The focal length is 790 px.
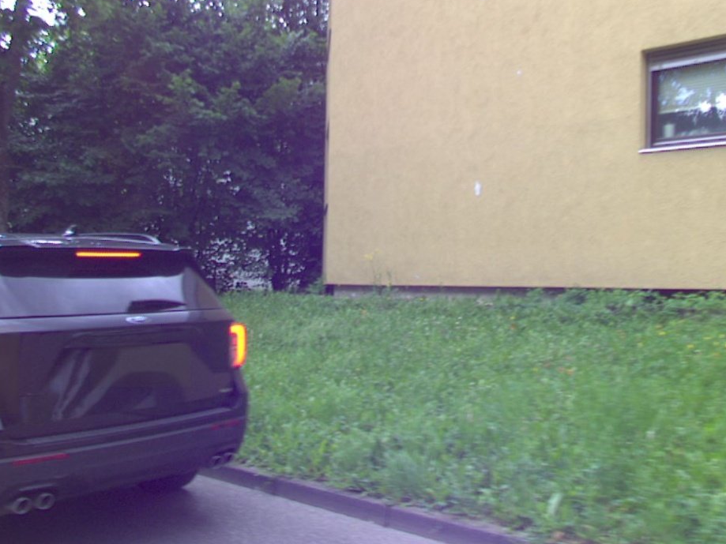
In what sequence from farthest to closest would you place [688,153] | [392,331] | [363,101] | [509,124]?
1. [363,101]
2. [509,124]
3. [688,153]
4. [392,331]

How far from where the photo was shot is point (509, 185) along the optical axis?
9.81m

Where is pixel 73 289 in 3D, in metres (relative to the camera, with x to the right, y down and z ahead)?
(-1.47, 0.08, 4.03)

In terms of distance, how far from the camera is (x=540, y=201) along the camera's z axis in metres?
9.50

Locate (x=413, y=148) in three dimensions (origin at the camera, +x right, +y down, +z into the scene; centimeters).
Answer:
(71, -168, 1090)

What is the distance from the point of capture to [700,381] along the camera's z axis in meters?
5.61

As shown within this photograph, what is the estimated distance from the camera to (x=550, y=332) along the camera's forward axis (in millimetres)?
8128

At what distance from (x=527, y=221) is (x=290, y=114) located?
742 cm

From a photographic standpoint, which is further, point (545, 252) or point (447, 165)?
point (447, 165)

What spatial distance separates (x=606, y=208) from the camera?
8.94 m

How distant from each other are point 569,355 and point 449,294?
13.1 ft

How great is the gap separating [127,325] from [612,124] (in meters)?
6.66

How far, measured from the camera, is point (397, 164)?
11.1 metres

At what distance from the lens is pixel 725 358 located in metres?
6.08

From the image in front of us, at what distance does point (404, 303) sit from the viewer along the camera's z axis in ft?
32.9

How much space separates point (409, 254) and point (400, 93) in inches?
87.8

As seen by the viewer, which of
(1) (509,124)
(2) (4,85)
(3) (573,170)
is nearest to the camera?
(3) (573,170)

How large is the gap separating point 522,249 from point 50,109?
36.8ft

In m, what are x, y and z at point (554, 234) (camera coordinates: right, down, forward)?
(2.30, -0.43, 9.38)

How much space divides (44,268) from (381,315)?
19.3 ft

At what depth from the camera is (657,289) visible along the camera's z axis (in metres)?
8.61

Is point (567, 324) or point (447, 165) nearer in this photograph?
point (567, 324)

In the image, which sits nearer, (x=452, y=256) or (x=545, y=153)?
(x=545, y=153)
